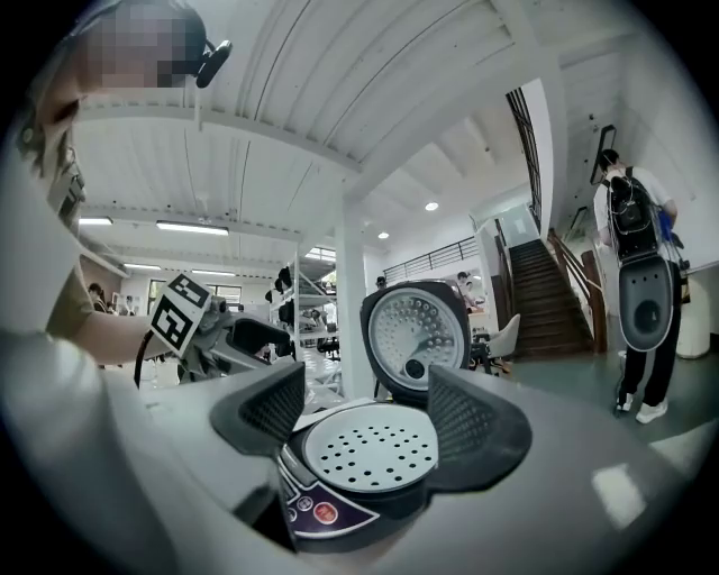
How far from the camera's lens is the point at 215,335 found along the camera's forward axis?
0.553 ft

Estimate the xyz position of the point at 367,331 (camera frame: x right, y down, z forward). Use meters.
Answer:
(0.010, 0.127, 0.426)

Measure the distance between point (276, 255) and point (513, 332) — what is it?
4.65 metres

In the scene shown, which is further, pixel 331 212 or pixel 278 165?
pixel 331 212

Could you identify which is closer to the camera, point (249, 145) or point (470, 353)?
point (470, 353)

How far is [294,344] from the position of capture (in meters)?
1.49

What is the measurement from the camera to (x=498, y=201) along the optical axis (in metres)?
5.00

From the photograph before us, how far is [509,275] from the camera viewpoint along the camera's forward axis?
328.8 cm

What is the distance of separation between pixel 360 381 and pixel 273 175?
8.247 feet

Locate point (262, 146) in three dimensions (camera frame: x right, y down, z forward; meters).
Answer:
(-1.042, -1.399, 1.295)

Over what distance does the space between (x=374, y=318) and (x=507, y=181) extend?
731.3cm

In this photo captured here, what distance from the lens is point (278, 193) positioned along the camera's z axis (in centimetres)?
202.7

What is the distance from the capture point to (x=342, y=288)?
172.7 centimetres

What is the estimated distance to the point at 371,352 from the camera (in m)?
0.42

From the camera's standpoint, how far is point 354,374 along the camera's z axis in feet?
4.94

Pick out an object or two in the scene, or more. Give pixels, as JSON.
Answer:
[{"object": "tray", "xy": [371, 449]}]

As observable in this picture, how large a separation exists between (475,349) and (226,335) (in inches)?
51.10

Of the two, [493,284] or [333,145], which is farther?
[493,284]
